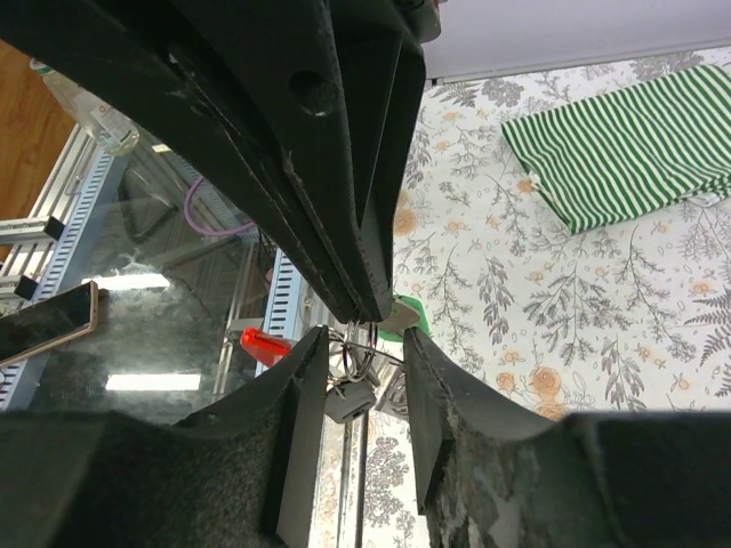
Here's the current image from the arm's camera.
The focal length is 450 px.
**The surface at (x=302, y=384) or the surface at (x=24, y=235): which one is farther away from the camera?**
surface at (x=24, y=235)

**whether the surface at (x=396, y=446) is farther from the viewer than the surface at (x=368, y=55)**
yes

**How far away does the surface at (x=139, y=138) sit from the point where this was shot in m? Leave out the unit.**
0.772

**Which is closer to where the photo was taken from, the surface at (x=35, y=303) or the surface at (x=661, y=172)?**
surface at (x=661, y=172)

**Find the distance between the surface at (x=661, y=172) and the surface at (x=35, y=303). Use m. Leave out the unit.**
0.830

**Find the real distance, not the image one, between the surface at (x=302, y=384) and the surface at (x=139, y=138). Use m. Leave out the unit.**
0.823

